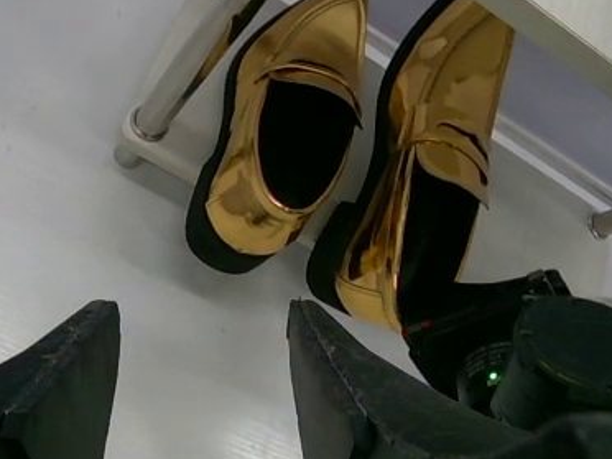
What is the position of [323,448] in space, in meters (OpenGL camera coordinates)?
(0.002, -0.033, -0.098)

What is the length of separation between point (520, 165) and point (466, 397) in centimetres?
36.2

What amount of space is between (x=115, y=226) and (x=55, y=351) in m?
0.43

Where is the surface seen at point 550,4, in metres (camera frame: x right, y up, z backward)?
(0.099, 0.092, -0.278)

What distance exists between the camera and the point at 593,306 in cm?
29.9

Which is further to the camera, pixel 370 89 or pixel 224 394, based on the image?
pixel 370 89

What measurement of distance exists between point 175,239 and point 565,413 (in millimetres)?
347

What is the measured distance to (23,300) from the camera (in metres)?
0.47

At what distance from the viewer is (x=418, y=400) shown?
0.285ft

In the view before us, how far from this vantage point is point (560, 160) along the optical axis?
788 mm

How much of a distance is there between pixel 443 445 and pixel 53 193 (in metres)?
0.48

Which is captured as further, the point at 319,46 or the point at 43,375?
the point at 319,46

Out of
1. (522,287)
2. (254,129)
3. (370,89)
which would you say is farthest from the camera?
(370,89)

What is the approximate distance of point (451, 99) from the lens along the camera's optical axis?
46.7cm

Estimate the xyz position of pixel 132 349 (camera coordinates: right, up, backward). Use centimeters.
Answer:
(-13.7, -9.5, -49.5)

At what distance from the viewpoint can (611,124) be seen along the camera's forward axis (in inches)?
28.95

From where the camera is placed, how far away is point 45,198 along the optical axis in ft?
1.61

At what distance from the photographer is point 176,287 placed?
1.733ft

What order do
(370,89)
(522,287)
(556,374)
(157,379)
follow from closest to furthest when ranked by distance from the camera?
(556,374) → (522,287) → (157,379) → (370,89)

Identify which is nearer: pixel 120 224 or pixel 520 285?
pixel 520 285

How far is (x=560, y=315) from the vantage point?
11.60 inches

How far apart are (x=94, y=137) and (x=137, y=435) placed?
245 millimetres

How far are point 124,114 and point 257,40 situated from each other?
131 millimetres
